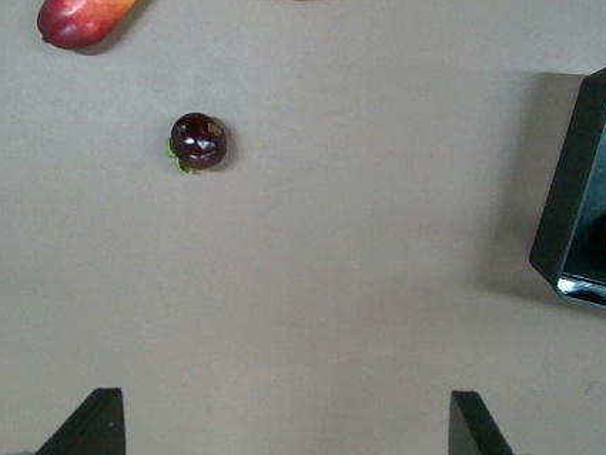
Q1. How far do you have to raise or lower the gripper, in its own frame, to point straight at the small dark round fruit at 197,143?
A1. Up: 9.5 cm.

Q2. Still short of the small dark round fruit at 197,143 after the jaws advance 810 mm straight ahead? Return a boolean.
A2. False

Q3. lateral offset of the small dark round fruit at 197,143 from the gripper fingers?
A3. Left: 11.8 cm.

